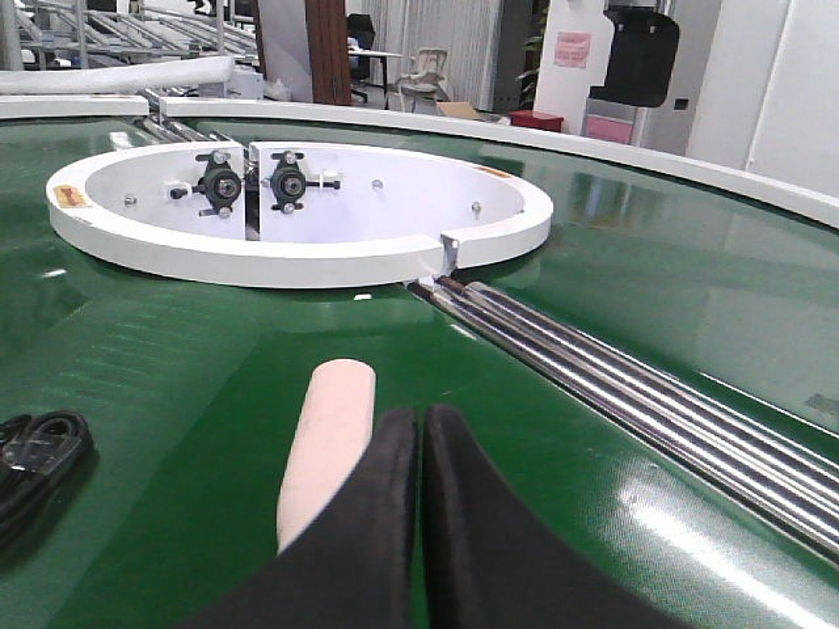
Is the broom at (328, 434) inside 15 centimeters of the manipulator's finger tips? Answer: No
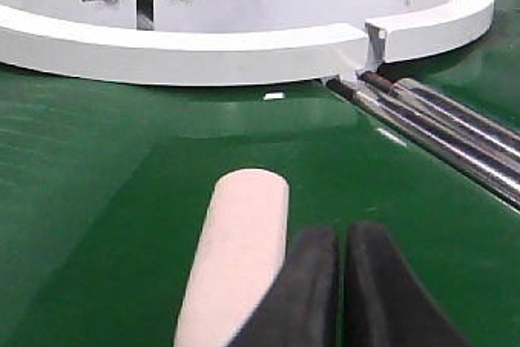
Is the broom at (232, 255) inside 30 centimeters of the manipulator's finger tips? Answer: Yes
